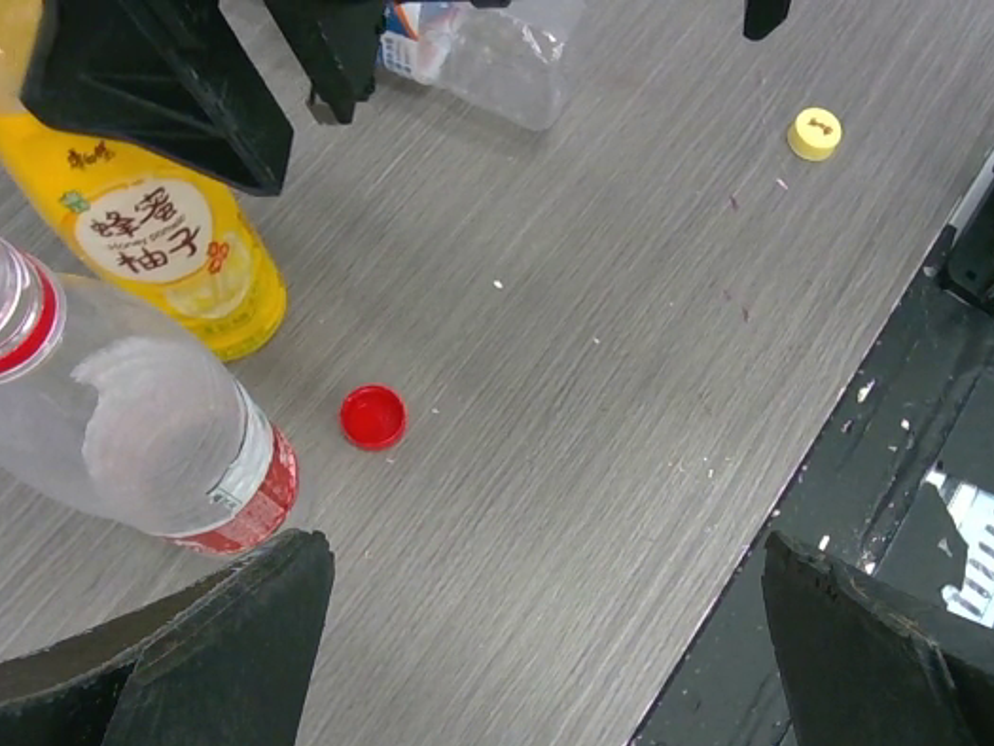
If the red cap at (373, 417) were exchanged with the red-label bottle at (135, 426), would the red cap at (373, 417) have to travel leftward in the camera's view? yes
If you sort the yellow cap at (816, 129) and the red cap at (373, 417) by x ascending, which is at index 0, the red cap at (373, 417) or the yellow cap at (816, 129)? the red cap
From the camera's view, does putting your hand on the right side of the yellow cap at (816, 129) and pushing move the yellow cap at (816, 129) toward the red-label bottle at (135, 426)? yes
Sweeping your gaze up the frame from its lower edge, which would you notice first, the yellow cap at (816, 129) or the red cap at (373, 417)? the red cap
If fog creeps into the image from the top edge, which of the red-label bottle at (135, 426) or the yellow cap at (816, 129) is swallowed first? the yellow cap
